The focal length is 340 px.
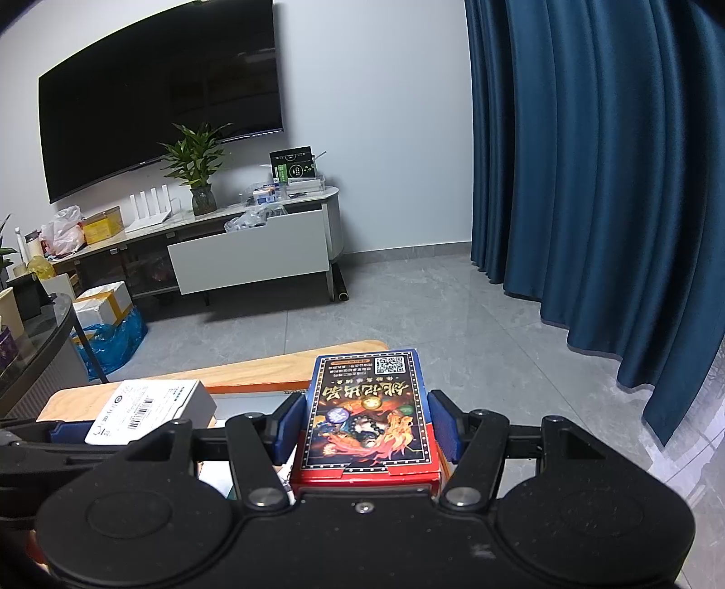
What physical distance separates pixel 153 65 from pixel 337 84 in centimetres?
91.7

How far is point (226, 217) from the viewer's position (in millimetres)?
1195

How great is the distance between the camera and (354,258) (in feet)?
5.825

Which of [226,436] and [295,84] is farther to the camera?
[295,84]

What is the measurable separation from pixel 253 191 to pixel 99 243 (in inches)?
31.50

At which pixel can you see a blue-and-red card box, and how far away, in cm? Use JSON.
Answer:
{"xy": [369, 412], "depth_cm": 13.2}

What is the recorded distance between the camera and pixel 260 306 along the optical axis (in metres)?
1.463

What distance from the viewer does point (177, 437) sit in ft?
0.257

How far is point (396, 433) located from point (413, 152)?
1633 mm

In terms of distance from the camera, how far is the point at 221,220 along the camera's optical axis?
3.939 feet

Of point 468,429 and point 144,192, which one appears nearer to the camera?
point 468,429

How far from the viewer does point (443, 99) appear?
4.448 feet

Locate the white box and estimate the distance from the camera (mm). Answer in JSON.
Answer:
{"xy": [145, 403], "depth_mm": 163}

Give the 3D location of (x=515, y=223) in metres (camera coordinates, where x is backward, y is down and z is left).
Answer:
(-1.229, -0.383, -0.608)

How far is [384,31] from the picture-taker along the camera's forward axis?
116.0 centimetres

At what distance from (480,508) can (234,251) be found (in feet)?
4.055

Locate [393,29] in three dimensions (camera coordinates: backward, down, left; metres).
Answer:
(-1.158, -1.365, -0.134)

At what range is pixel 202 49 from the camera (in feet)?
3.395

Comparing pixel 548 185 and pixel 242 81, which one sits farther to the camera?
pixel 242 81
